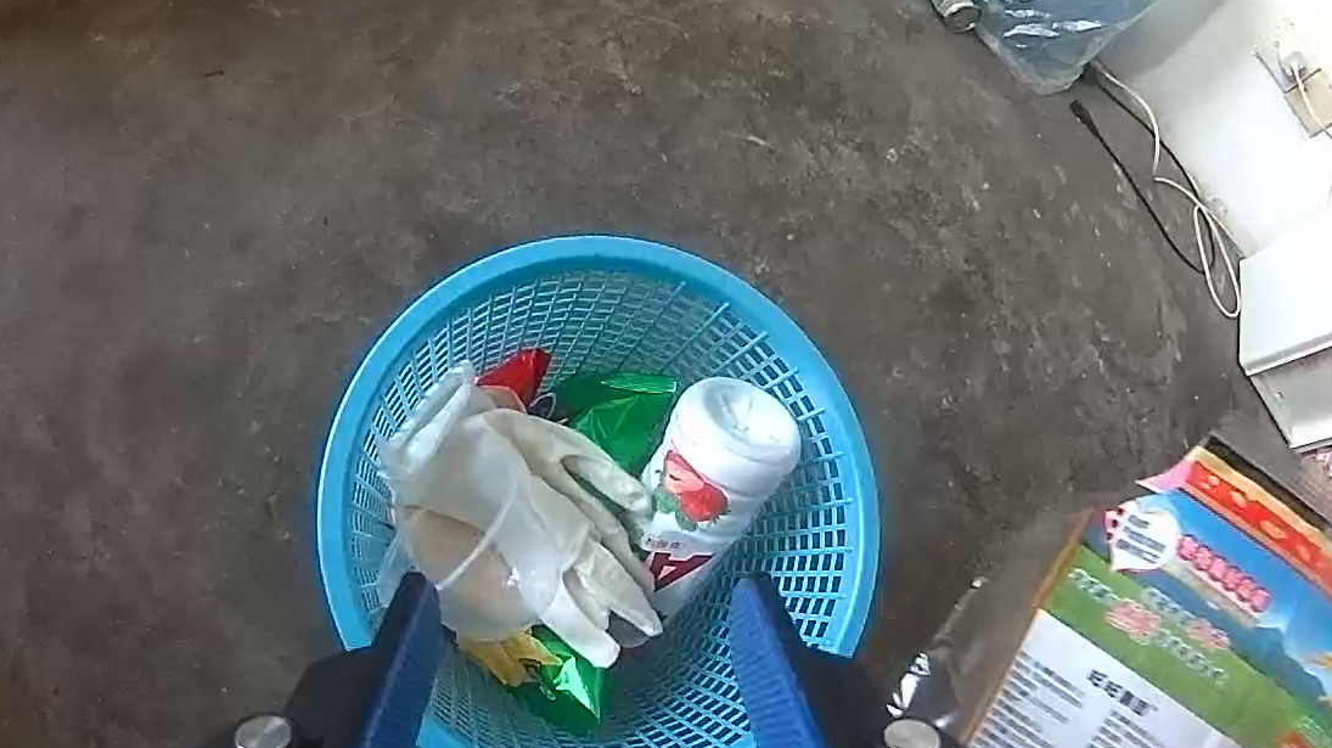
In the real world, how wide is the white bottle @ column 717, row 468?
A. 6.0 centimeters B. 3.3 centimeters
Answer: A
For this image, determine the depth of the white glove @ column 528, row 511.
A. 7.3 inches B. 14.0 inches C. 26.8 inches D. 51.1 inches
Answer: B
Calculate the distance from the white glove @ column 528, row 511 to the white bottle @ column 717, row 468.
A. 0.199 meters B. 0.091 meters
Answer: B
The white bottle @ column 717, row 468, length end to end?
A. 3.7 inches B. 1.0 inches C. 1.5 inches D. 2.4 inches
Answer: A
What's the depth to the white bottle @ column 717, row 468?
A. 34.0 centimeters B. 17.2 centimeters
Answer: A
